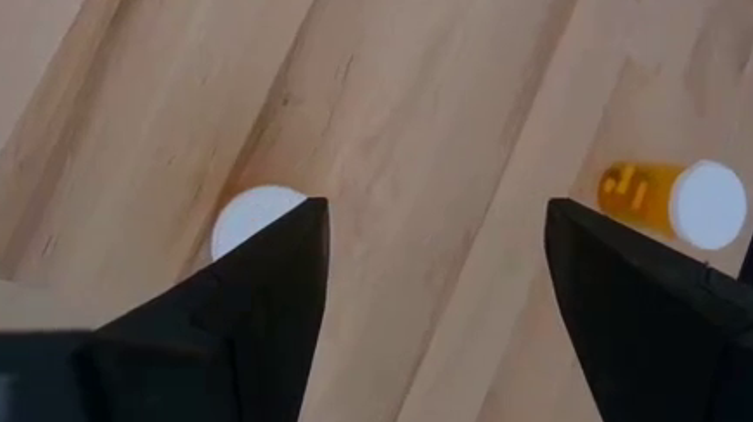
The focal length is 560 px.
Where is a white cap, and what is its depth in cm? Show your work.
Pixel: (710, 194)
Endpoints: (708, 161), (708, 249)
Size in the image = 249 - 161 = 88 px
Actual size: about 4.5 cm
Distance from the camera = focal length * actual size / size in the image = 560 * 4.5 / 88 = 28.6 cm
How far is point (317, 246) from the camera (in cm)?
9.2
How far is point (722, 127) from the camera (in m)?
0.375
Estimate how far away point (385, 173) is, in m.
0.300
